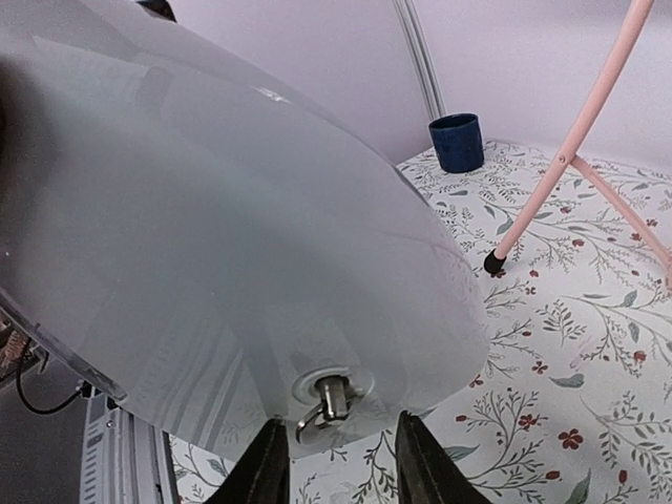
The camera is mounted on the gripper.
How far is point <327, 33> from me, looking through this camera? No need to be exact. Tell me briefly. 25 in, roughly.
how far away is point <130, 436> from point <327, 33>
No need to be exact. Tell me briefly. Somewhere around 30 in.
How far is point <34, 361> from point <366, 133>? No need to be exact. Tell me briefly. About 35 in apart.
Given point <366, 133> and point <130, 436>, return the one farther from the camera. Tell me briefly. Point <366, 133>.
Can you tell how far point <355, 424> is from the camera? No need to be exact. Tell me briefly. Close to 4 in.
Can you measure point <355, 424> to point <483, 280>? No need to be exact. Tell me briefly. About 12 in.
